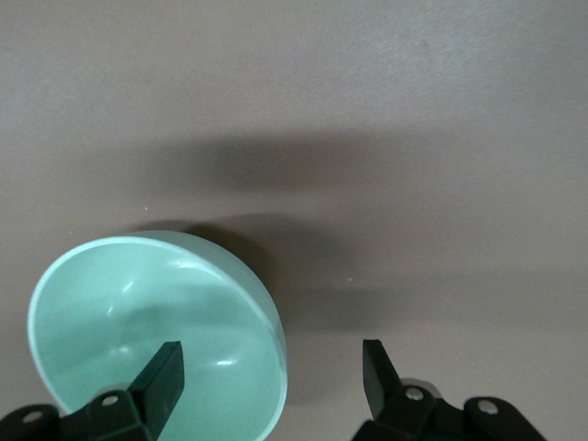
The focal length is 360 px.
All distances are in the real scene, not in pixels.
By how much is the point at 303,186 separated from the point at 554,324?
0.152 meters

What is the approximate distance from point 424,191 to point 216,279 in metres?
0.124

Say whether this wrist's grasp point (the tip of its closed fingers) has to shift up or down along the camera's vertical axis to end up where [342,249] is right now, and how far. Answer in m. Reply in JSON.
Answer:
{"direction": "up", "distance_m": 0.045}

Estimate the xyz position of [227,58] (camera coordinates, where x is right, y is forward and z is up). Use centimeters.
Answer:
(-3.3, 17.2, 7.9)

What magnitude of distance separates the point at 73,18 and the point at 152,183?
0.292 ft

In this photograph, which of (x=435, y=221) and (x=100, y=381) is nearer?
(x=435, y=221)

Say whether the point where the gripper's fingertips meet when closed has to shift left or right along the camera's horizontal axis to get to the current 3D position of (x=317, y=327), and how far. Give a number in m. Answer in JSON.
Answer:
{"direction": "right", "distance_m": 0.023}

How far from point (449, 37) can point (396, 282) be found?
121mm

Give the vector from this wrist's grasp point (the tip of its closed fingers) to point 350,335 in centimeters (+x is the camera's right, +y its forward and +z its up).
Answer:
(4.3, 4.5, -0.7)

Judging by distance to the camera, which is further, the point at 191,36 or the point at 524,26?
the point at 191,36

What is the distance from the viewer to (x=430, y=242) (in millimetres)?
184

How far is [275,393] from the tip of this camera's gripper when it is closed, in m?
0.031

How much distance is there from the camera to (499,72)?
0.156 metres

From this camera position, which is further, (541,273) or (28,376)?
(28,376)

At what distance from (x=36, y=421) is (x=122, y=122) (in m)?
0.145

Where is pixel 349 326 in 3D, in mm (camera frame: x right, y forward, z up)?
(31, 207, -61)

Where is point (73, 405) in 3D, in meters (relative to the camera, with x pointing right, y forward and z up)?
(-0.123, 0.194, -0.101)

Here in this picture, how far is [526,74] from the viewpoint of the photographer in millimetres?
154

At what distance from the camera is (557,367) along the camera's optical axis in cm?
19.5

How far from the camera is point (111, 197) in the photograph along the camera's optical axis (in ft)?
0.675

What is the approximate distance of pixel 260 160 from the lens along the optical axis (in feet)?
0.607

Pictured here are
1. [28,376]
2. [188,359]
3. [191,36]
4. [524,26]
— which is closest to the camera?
[524,26]

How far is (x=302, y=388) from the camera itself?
227mm

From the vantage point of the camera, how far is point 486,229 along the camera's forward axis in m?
0.178

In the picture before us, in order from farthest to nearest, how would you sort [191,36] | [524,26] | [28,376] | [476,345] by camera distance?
[28,376] > [476,345] > [191,36] > [524,26]

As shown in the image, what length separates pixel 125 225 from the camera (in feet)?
0.691

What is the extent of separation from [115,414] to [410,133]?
160 millimetres
